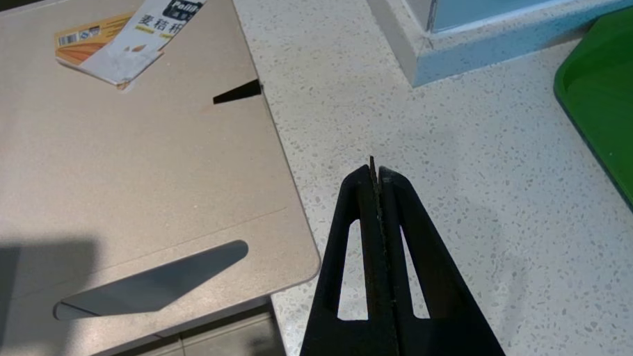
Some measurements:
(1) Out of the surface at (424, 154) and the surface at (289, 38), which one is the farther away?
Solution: surface at (289, 38)
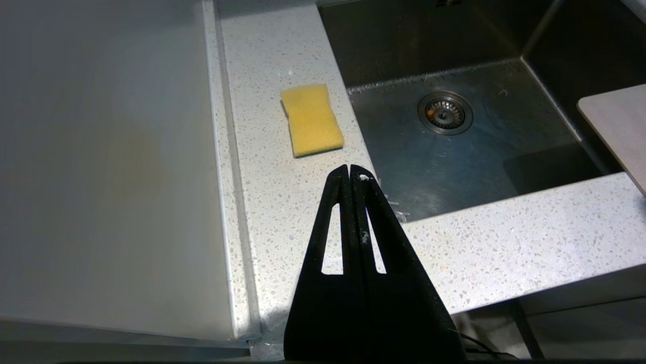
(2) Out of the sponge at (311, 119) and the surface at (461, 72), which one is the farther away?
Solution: surface at (461, 72)
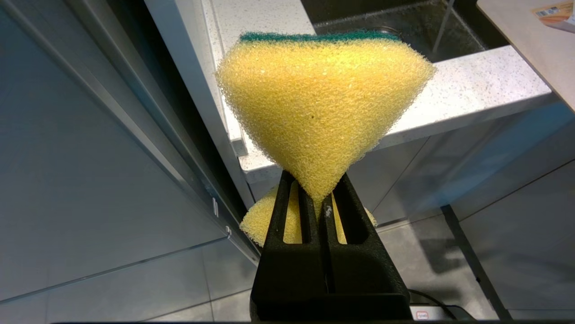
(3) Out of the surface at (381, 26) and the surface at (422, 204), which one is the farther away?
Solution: surface at (422, 204)
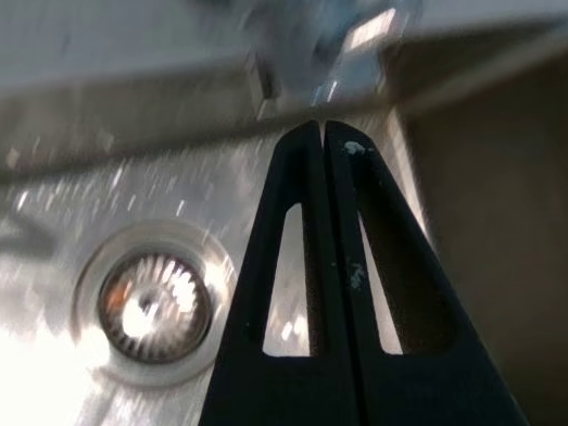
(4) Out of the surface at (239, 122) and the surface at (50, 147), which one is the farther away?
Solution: surface at (239, 122)
